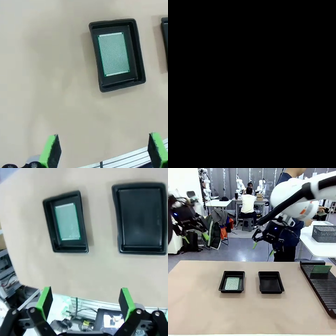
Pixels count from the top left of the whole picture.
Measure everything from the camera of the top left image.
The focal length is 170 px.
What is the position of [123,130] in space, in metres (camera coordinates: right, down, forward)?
(0.120, 0.146, 0.497)

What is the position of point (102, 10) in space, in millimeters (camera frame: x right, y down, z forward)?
(49, -214, 455)

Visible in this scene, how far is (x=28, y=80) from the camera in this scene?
44.5 cm

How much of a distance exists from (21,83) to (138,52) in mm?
341

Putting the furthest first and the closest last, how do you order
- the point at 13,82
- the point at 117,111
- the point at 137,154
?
the point at 137,154 → the point at 117,111 → the point at 13,82

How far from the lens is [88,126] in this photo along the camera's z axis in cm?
48.0

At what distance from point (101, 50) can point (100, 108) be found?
16.7 cm

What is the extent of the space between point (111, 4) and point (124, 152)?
18.56 inches

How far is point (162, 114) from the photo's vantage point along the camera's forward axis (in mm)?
511

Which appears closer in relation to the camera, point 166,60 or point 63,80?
point 63,80

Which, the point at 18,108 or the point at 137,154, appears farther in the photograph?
the point at 137,154

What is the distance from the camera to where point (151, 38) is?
0.482 meters

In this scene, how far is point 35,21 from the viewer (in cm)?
43.3

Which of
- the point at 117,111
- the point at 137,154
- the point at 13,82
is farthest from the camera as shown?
the point at 137,154

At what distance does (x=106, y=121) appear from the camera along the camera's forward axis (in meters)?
0.486

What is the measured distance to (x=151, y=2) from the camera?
1.548ft

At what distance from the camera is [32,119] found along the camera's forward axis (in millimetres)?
457

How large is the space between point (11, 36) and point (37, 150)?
0.339 m

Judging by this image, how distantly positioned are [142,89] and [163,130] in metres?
0.176

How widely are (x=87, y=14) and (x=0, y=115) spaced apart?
382 mm

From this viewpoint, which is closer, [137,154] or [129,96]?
[129,96]

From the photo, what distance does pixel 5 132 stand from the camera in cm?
44.9

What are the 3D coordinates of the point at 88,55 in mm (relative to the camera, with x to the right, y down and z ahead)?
(10, -79, 461)
